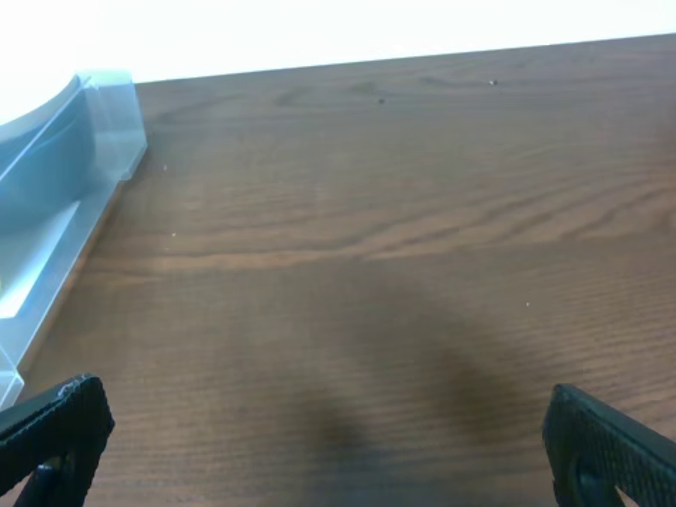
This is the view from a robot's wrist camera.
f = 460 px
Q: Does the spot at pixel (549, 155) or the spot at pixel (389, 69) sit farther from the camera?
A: the spot at pixel (389, 69)
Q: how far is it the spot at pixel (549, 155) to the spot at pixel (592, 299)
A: 16 cm
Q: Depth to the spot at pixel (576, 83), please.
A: 50 cm
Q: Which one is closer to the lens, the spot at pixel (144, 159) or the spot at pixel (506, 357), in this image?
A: the spot at pixel (506, 357)
